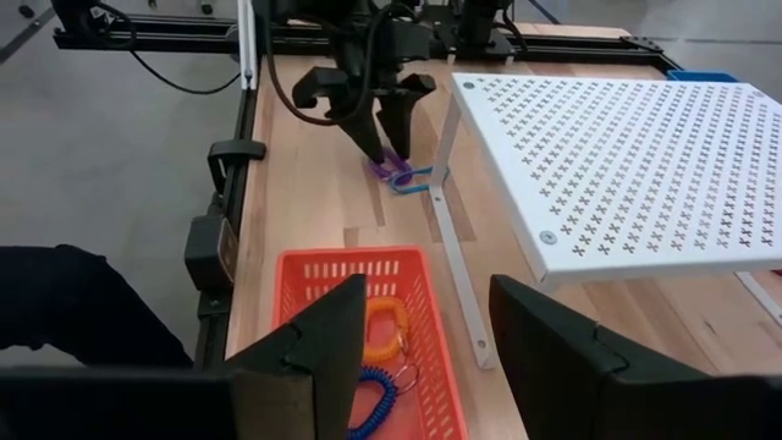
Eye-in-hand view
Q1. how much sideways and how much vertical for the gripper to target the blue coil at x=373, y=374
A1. 2.4 cm left, 15.0 cm down

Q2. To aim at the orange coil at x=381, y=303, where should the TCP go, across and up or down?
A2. 1.8 cm left, 12.1 cm down

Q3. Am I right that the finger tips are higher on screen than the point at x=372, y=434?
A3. yes

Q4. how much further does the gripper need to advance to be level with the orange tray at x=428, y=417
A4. 10.9 cm

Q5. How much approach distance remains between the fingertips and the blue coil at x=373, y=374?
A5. 13.6 cm

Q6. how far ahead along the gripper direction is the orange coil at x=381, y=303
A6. 18.6 cm

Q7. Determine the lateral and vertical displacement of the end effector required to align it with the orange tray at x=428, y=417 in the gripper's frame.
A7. 1.4 cm right, 16.2 cm down

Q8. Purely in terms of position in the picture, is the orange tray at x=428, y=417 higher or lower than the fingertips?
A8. lower

